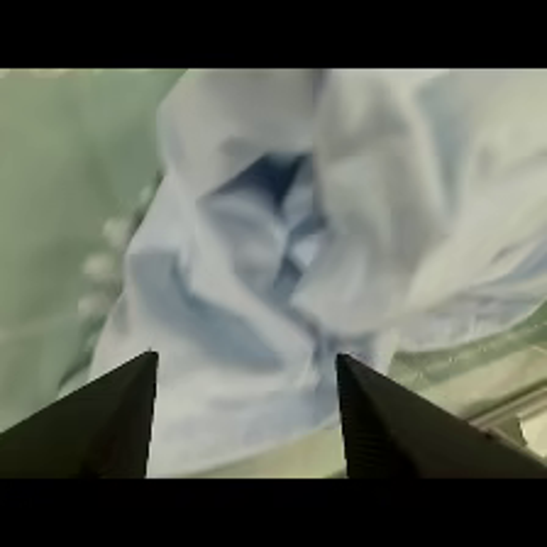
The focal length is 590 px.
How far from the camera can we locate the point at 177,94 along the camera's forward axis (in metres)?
0.244

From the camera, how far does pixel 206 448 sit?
33.8 cm

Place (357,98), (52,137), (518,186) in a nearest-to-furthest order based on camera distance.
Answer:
(52,137) < (357,98) < (518,186)

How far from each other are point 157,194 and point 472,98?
0.647 feet

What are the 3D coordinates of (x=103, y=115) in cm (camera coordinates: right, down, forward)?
(-6.0, -6.6, 23.2)

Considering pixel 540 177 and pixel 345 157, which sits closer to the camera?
pixel 345 157

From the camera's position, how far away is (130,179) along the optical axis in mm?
248

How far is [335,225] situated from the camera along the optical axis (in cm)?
32.1

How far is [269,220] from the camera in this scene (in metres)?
0.295

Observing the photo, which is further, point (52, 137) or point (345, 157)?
point (345, 157)

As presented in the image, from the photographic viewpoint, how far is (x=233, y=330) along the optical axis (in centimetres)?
31.1

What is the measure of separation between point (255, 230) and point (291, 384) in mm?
109

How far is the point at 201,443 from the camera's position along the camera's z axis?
334 millimetres

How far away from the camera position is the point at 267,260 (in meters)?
0.304

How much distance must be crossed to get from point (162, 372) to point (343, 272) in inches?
4.63

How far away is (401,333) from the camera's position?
0.393 metres

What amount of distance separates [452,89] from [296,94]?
0.345 feet

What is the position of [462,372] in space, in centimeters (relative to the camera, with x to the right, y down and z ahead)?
(16.1, 6.9, 45.4)

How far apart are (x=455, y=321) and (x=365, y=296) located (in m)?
0.102

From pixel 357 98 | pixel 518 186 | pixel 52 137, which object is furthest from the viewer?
pixel 518 186

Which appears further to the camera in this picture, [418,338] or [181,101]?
[418,338]

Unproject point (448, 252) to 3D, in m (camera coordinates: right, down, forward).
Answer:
(0.123, -0.019, 0.375)

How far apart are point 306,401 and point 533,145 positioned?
223 millimetres
